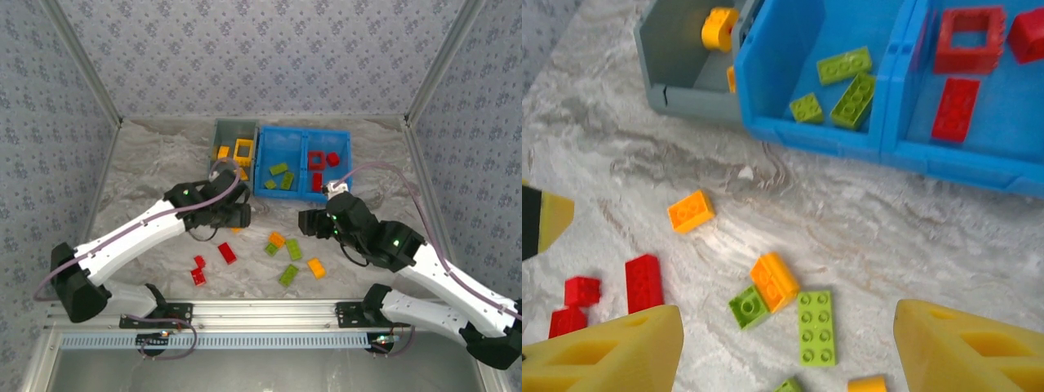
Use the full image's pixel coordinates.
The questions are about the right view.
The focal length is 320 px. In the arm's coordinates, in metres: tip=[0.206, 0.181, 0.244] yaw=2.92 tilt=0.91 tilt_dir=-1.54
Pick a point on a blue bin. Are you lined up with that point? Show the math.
Blue bin: pixel (832, 143)
Going straight down, the gripper lands at: (864, 333)
Error right in the image: about -0.005 m
Error up in the image: about 0.173 m
Image right, in the arm's axes = (cos(yaw), sin(yaw)) = (cos(2.92), sin(2.92)) = (-0.976, 0.220)
Image up, in the arm's axes = (-sin(yaw), cos(yaw)) = (-0.220, -0.976)
Move = error right * image right + error up * image up = -0.005 * (-0.976, 0.220) + 0.173 * (-0.220, -0.976) = (-0.033, -0.170) m
Target = tip + move = (0.206, 0.181) + (-0.033, -0.170) = (0.173, 0.011) m
Distance to move = sqrt((-0.033)^2 + (-0.170)^2) = 0.173 m
Lined up (within 0.02 m)? 0.173 >= 0.02, so no
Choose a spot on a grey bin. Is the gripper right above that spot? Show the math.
Grey bin: pixel (673, 57)
Going straight down, the gripper lands at: (864, 333)
Error right in the image: about -0.202 m
Error up in the image: about 0.340 m
Image right, in the arm's axes = (cos(yaw), sin(yaw)) = (cos(2.92), sin(2.92)) = (-0.976, 0.220)
Image up, in the arm's axes = (-sin(yaw), cos(yaw)) = (-0.220, -0.976)
Move = error right * image right + error up * image up = -0.202 * (-0.976, 0.220) + 0.340 * (-0.220, -0.976) = (0.122, -0.376) m
Target = tip + move = (0.206, 0.181) + (0.122, -0.376) = (0.328, -0.195) m
Distance to move = sqrt(0.122^2 + (-0.376)^2) = 0.395 m
Lined up (within 0.02 m)? 0.395 >= 0.02, so no
